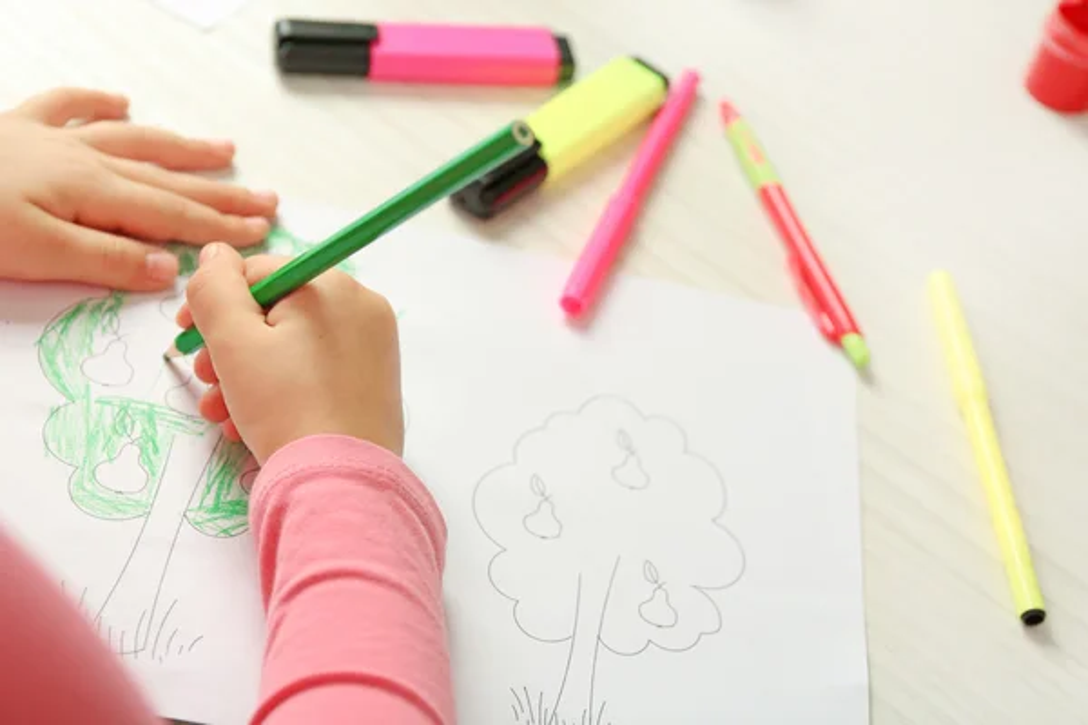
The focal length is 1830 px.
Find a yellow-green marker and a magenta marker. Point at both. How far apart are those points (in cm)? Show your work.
Yellow-green marker: at (572, 133), depth ≈ 69.4 cm
Magenta marker: at (425, 53), depth ≈ 70.2 cm
Offset across the image ≈ 6.4 cm
Depth offset = 70.2 - 69.4 = 0.8 cm
Total distance = sqrt(offset across the image^2 + depth offset^2) = sqrt(6.4^2 + 0.8^2) = 6.4 cm
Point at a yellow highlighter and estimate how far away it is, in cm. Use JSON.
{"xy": [987, 450], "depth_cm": 65.0}
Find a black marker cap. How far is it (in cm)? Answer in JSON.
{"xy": [323, 46], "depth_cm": 69.1}
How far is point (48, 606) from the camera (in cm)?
44.1
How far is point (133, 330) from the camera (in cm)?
61.7
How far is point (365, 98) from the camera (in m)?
0.696
